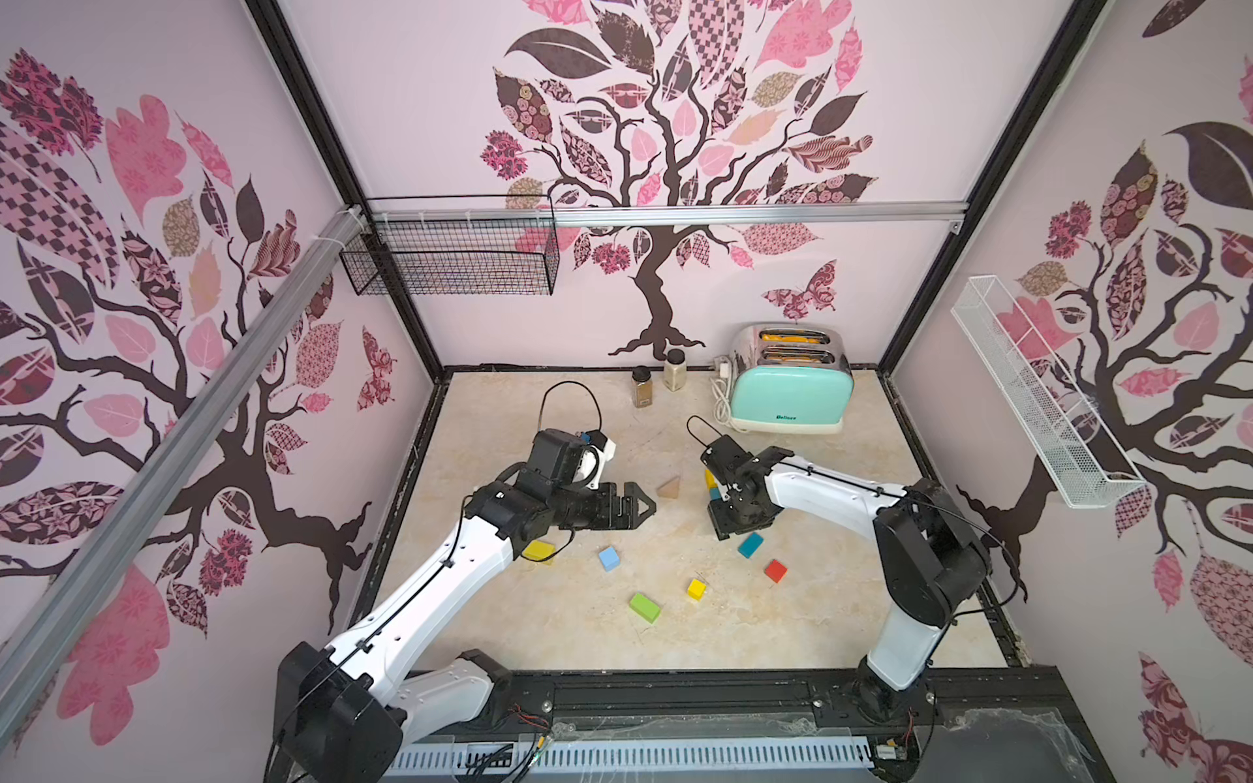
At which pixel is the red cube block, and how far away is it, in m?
(775, 569), 0.896 m
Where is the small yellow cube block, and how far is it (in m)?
(697, 589), 0.857 m
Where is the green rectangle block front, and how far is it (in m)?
(644, 605), 0.843 m
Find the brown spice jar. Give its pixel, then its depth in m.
(643, 389), 1.111 m
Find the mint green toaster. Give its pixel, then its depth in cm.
(788, 379), 99.4 cm
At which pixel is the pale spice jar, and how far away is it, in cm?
(675, 367), 113.3 cm
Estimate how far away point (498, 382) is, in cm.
122.4
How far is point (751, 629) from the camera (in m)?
0.833
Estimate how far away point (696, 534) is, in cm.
94.9
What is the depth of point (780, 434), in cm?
110.0
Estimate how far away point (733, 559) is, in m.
0.913
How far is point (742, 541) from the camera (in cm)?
93.2
